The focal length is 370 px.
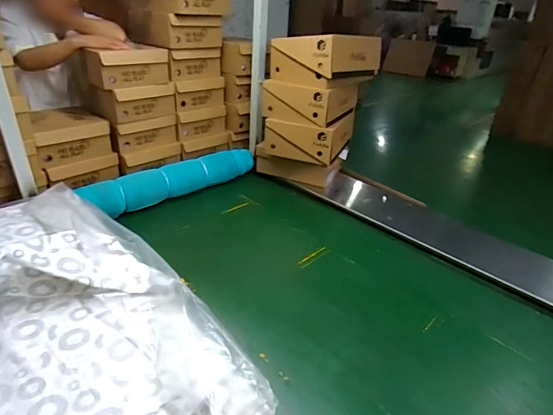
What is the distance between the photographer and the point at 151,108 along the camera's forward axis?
53.39 inches

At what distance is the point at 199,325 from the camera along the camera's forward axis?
24.44 inches

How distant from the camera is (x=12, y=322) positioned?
2.077ft

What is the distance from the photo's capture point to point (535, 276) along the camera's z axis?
4.152 ft

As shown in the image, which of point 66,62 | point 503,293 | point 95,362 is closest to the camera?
point 95,362

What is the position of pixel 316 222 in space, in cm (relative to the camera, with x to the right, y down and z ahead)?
(14.8, 5.6, 133.9)

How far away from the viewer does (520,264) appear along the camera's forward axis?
1298 millimetres

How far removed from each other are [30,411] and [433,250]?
106.6 centimetres

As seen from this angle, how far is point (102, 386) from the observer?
550 millimetres

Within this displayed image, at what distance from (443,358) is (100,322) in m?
0.729

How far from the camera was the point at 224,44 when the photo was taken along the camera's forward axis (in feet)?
4.946

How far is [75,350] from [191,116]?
108.9cm

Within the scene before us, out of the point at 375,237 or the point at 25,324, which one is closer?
the point at 25,324

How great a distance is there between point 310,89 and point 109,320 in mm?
987

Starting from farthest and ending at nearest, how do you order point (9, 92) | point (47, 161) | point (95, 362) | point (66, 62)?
point (66, 62), point (47, 161), point (9, 92), point (95, 362)

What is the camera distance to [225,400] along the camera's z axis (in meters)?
0.522

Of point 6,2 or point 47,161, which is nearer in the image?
point 47,161

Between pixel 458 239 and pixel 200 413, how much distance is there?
130.8cm

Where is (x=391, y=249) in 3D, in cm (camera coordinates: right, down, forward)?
(38.3, 13.9, 121.9)

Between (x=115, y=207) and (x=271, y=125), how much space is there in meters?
0.631

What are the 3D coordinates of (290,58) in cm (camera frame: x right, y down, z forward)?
(5.1, -54.2, 133.0)

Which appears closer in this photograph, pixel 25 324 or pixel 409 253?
pixel 25 324

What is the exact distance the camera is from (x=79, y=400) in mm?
527
